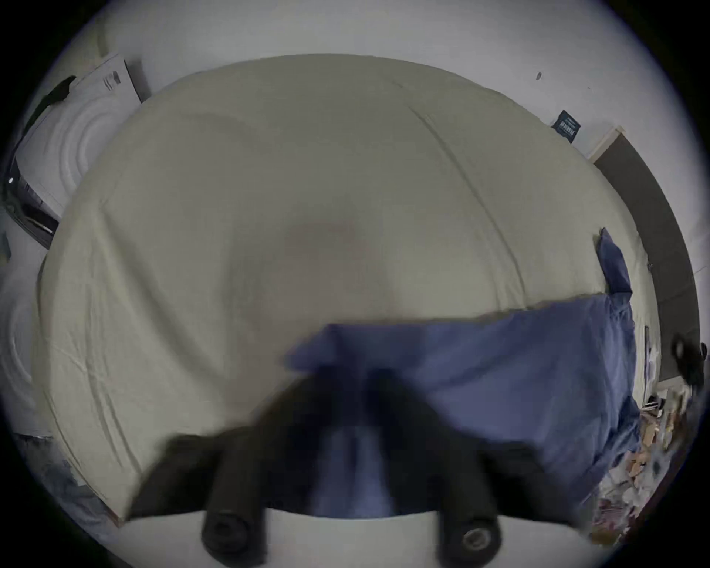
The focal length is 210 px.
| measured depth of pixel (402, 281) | 5 inches |
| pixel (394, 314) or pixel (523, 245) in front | pixel (394, 314) |
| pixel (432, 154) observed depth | 7 inches |
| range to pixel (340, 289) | 5 inches |
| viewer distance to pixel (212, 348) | 4 inches |
